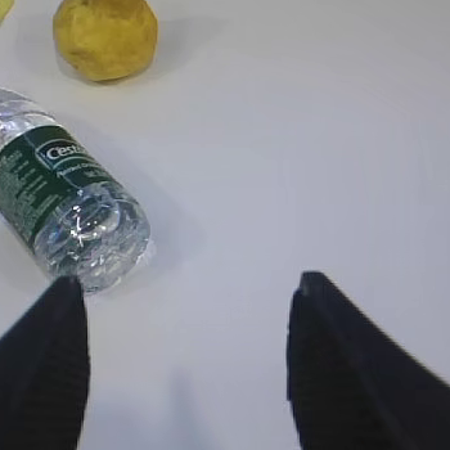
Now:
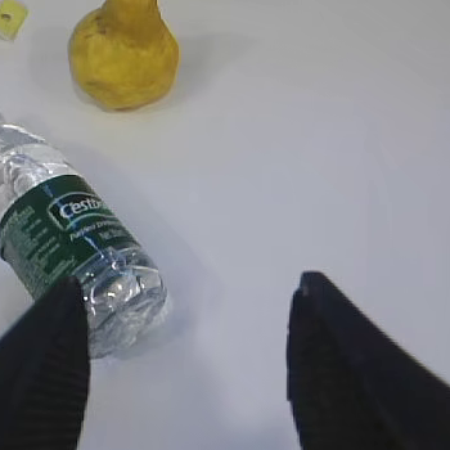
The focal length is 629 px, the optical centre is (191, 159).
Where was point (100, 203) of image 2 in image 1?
[84, 151]
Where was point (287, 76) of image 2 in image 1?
[261, 51]
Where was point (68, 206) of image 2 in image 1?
[55, 150]
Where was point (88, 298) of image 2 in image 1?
[75, 230]
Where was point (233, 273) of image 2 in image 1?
[213, 221]
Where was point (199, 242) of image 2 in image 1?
[181, 195]
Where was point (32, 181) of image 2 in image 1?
[19, 132]
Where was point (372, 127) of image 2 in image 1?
[341, 93]
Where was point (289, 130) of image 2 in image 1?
[264, 97]
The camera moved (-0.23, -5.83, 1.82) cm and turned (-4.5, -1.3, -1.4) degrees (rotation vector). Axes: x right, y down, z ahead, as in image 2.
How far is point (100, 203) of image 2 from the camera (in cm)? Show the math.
Same point in image 1: (84, 151)
Lens distortion: small
Without the rotation = (84, 151) rotated by (4.5, 1.3, 1.4) degrees = (99, 99)
Parallax in y = 99 - 203 = -104 px
Pixels from centre = 99 - 159 = -60 px
Depth = (focal length * move down - pixels from centre * move ahead) / parallax = (629 * (-5.83) - (-60) * 1.82) / (-104) = (-3667.07 - (-109.2)) / (-104) = -3557.87 / (-104) = 34.2 cm
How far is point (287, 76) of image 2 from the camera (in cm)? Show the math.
Same point in image 1: (261, 51)
Lens distortion: small
Without the rotation = (261, 51) rotated by (4.5, 1.3, 1.4) degrees = (280, 1)
Parallax in y = 1 - 76 = -75 px
Pixels from centre = 1 - 159 = -158 px
Depth = (focal length * move down - pixels from centre * move ahead) / parallax = (629 * (-5.83) - (-158) * 1.82) / (-75) = (-3667.07 - (-287.56)) / (-75) = -3379.51 / (-75) = 45.1 cm
